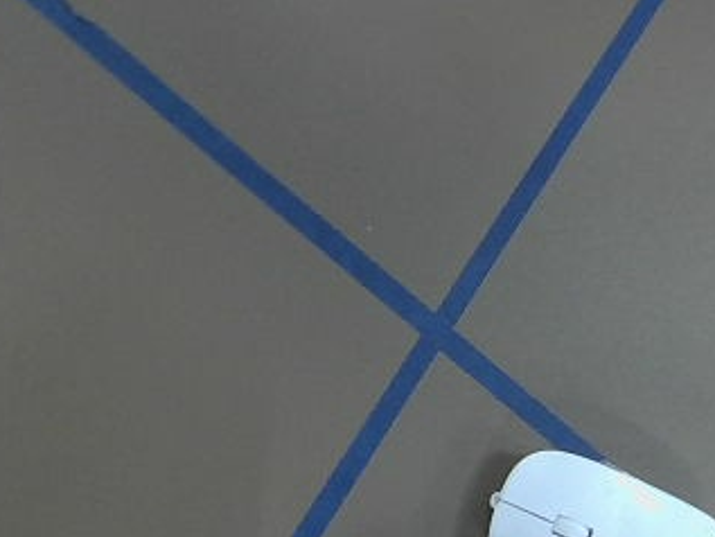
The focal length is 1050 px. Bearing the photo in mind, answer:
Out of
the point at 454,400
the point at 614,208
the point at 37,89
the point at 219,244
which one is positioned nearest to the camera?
the point at 37,89

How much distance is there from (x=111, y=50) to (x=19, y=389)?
4.70 inches

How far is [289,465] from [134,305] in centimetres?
8.3

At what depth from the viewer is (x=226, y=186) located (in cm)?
37.6

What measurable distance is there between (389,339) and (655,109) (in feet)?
0.529

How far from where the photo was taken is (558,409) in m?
0.436

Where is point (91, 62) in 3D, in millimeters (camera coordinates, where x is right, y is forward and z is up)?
(-92, 353, 71)

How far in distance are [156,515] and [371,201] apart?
13.8 cm

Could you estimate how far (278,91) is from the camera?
0.384 metres

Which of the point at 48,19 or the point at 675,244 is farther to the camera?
the point at 675,244

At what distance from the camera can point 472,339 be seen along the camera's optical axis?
0.420 m

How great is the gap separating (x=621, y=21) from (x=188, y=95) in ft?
0.648

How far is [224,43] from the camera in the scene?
0.374 metres

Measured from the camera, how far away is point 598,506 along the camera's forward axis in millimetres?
420

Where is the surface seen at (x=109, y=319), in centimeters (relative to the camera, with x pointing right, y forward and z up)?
(-8.6, 35.9, -1.8)

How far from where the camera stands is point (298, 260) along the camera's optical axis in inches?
15.28

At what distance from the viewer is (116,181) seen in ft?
1.177

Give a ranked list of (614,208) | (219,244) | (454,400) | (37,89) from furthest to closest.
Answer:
(614,208) > (454,400) > (219,244) > (37,89)

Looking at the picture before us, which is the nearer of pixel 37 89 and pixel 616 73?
pixel 37 89

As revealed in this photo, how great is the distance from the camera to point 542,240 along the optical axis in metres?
0.434

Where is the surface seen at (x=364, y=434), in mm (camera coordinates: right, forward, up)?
(2, 400, -62)

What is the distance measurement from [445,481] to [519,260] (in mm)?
92

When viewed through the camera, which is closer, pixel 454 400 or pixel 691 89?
pixel 454 400
